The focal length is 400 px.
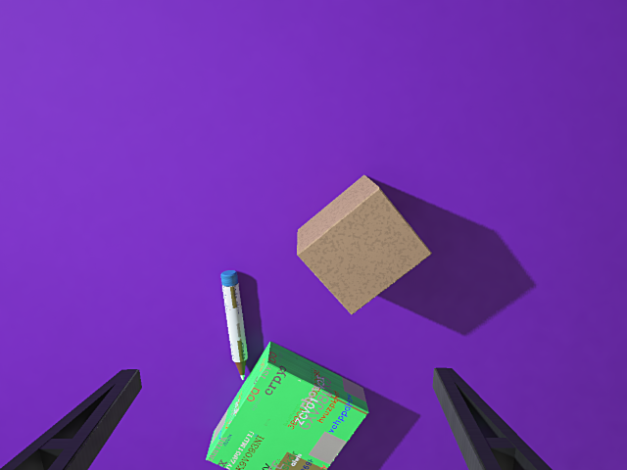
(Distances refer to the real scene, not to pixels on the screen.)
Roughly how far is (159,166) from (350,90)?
0.149 m

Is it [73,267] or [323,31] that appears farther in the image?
[73,267]

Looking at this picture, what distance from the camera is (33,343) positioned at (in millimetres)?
330

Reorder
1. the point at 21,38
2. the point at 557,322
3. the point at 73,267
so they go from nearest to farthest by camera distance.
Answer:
the point at 21,38 < the point at 73,267 < the point at 557,322

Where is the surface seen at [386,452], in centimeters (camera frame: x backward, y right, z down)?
(-37.0, 6.7, 20.0)

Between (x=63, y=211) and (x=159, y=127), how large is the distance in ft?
0.323

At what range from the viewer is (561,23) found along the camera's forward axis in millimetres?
277

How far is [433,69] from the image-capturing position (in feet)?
0.926

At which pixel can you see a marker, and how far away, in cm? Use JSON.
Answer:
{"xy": [234, 319], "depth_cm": 31.6}

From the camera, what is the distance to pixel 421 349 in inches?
13.46

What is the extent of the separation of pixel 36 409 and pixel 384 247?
331 mm

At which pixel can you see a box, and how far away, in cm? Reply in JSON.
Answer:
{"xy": [360, 245], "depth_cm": 25.0}

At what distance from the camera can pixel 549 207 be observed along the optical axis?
1.022 ft

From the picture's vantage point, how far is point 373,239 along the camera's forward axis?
250 mm

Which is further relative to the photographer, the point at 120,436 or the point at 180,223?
the point at 120,436

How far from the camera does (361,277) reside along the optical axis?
256 mm

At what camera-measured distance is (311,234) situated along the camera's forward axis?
26.7 cm

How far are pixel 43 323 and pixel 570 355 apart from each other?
0.442 m

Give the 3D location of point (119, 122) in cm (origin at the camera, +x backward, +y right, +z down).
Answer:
(-28.6, -13.8, -8.0)
